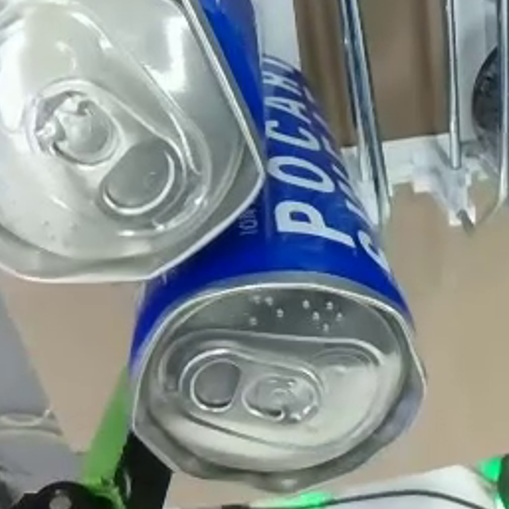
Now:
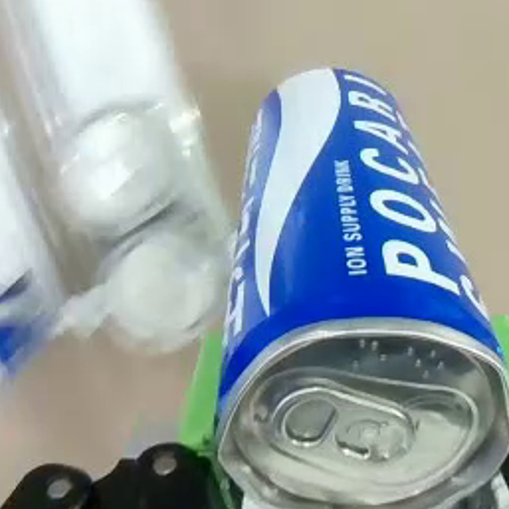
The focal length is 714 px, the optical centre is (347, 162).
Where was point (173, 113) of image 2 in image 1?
out of view
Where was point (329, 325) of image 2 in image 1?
moved
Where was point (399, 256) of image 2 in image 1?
moved
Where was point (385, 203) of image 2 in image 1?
moved
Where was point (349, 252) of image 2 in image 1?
moved
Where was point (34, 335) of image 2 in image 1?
hidden
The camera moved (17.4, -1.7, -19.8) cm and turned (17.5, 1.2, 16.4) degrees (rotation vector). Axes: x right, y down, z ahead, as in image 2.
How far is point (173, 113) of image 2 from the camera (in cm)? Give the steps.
Same point in image 1: out of view, so can't triangulate
Depth ≈ 44.9 cm
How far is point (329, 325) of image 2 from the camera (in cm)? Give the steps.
Same point in image 1: it moved, so can't triangulate
Depth ≈ 11.1 cm
